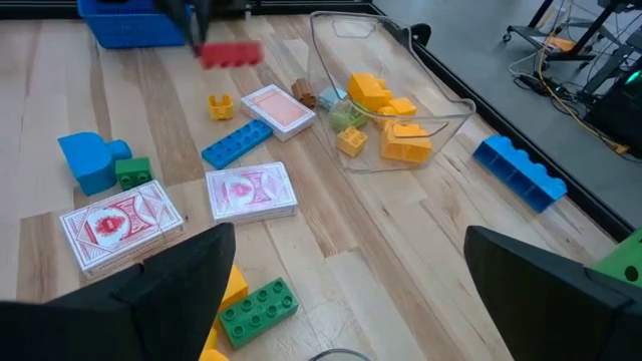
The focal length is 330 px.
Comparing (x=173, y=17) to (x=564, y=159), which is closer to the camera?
(x=173, y=17)

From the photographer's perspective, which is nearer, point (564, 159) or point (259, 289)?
point (259, 289)

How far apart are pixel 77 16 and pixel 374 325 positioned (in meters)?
0.670

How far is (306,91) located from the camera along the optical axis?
504mm

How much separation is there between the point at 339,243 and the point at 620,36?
13.327 ft

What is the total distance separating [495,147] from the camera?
1.602 feet

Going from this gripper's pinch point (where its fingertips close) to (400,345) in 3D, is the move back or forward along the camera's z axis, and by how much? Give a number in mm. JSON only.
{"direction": "forward", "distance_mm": 199}

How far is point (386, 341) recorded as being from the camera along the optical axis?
12.13 inches

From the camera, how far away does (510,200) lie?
46.7cm

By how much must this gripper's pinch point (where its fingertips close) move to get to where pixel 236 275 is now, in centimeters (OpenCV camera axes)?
(-8.6, 6.5, 18.1)

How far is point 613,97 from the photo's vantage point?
2.342 meters

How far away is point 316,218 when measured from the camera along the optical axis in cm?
38.3

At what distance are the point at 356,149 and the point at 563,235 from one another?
30.7 cm

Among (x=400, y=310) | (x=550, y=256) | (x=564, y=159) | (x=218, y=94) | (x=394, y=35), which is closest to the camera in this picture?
(x=550, y=256)

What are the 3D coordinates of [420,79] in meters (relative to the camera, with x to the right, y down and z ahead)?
(0.195, -0.200, 0.640)

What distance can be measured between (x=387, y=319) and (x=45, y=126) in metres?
0.454

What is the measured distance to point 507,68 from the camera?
2.844m

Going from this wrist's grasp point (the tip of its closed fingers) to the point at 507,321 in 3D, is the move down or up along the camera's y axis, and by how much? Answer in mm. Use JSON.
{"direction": "down", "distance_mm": 19}

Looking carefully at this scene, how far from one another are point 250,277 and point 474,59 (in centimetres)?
311.5

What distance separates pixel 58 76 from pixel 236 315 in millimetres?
429

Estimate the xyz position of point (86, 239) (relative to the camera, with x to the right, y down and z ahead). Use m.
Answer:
(-0.214, 0.053, 0.296)

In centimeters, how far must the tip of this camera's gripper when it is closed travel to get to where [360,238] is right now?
27.5

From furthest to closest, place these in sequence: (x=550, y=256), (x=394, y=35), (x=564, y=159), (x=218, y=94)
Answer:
(x=564, y=159) > (x=394, y=35) > (x=218, y=94) > (x=550, y=256)

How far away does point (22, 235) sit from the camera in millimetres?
306

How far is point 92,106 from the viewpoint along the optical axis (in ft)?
1.404

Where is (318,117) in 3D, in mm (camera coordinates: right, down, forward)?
(-5, -97, 501)
